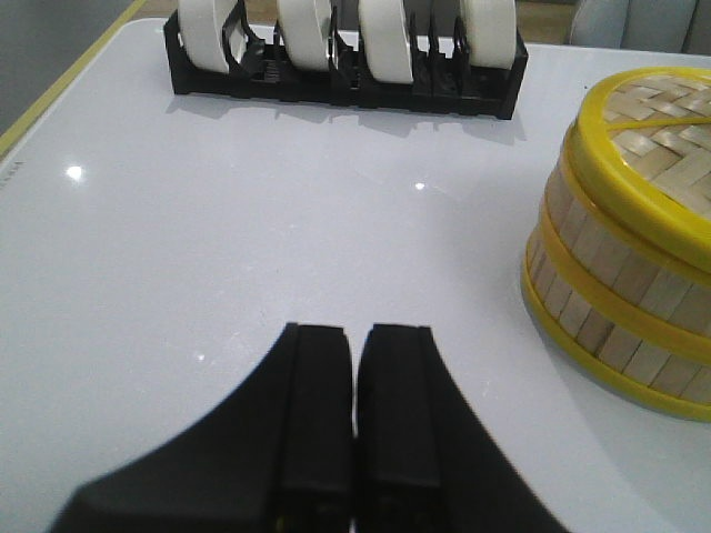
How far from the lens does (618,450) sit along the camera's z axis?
0.35m

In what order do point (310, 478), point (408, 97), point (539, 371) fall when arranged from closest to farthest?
point (310, 478), point (539, 371), point (408, 97)

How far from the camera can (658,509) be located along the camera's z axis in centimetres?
32.5

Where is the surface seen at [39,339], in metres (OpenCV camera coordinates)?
(-0.224, 0.069, 0.389)

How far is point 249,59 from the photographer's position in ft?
2.23

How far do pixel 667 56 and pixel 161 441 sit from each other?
86.9 centimetres

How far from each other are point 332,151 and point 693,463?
0.41m

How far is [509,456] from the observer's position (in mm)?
343

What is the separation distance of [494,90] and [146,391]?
19.85 inches

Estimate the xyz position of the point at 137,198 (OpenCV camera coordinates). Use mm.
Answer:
(-204, -41, 510)

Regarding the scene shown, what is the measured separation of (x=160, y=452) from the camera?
7.0 centimetres

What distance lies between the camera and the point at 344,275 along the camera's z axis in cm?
45.2

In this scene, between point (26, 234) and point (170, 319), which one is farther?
point (26, 234)

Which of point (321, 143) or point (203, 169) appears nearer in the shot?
point (203, 169)

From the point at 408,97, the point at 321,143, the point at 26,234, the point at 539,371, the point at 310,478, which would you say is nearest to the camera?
the point at 310,478

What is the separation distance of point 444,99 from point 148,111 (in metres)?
0.34

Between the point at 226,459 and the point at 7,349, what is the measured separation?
1.269ft

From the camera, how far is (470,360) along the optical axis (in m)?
0.40

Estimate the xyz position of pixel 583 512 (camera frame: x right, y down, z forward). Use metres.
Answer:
(0.133, 0.159, 0.322)

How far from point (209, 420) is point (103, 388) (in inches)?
12.91

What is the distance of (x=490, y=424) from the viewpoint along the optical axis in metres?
0.36

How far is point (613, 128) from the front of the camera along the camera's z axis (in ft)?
1.15

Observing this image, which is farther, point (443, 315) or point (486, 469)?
point (443, 315)
